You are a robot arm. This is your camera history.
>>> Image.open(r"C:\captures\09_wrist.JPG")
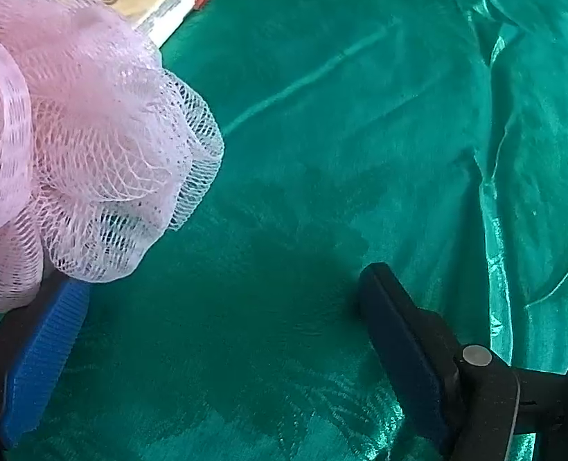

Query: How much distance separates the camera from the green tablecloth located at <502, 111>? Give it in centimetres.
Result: Roughly 17.8 centimetres.
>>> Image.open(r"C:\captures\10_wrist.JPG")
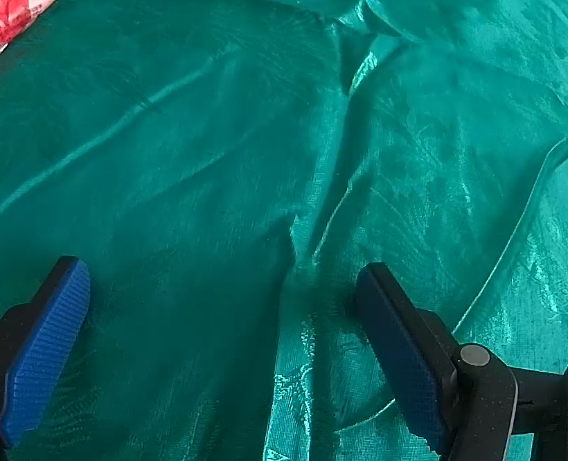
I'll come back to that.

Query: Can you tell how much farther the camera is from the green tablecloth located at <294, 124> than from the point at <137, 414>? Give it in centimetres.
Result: Roughly 5.8 centimetres.
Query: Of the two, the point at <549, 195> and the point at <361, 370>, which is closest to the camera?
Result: The point at <361, 370>.
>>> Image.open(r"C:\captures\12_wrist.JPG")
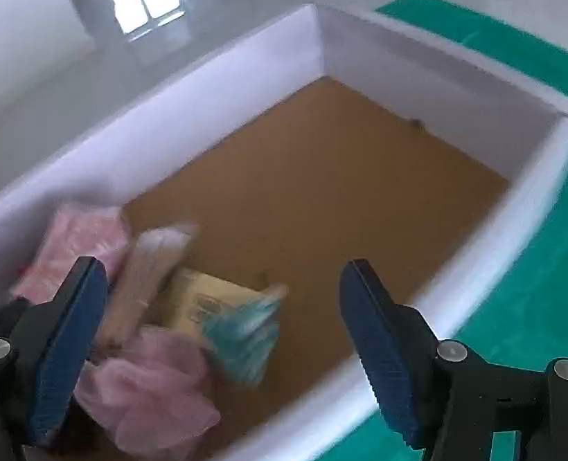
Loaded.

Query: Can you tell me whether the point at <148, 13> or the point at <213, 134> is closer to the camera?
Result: The point at <213, 134>.
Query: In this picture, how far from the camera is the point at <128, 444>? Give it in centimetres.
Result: Roughly 24.6 centimetres.
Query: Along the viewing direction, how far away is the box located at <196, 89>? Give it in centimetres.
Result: Roughly 39.1 centimetres.
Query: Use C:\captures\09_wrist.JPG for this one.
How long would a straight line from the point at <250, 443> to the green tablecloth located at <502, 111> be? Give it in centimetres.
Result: Roughly 17.2 centimetres.
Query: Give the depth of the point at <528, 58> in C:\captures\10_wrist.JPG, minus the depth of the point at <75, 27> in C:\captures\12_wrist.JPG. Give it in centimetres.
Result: -160.0 centimetres.
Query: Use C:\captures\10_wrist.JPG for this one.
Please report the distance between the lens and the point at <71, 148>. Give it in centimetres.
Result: Roughly 13.8 centimetres.
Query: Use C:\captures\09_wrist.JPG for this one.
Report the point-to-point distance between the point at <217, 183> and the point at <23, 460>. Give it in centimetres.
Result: Roughly 10.8 centimetres.
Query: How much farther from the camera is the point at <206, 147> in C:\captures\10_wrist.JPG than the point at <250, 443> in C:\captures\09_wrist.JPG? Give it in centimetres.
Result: 4.5 centimetres.
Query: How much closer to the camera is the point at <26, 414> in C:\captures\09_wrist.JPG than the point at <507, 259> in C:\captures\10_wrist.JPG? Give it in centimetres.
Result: 7.8 centimetres.
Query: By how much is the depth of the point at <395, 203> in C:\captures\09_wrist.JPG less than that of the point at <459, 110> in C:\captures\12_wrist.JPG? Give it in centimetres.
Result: 20.8 centimetres.
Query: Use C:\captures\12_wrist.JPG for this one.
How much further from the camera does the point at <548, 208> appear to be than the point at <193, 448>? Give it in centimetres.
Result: Roughly 6.2 centimetres.
